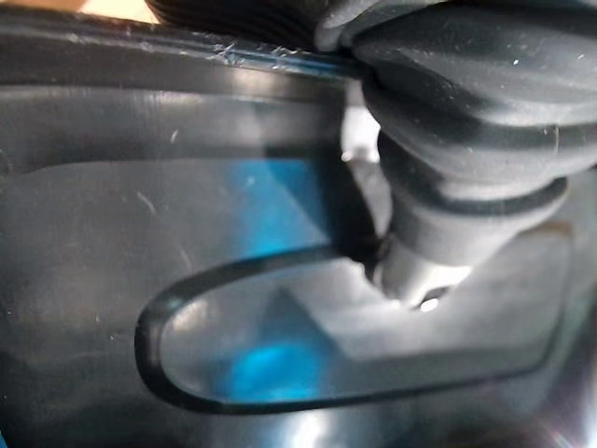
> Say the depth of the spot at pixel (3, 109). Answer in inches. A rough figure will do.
2 inches
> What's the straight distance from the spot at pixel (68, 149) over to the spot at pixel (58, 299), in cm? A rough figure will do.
3 centimetres
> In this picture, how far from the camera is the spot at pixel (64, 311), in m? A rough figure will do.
0.06 metres
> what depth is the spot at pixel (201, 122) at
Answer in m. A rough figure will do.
0.06 metres
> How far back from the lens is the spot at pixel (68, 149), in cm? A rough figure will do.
5 centimetres
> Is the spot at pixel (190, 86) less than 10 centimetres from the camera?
Yes
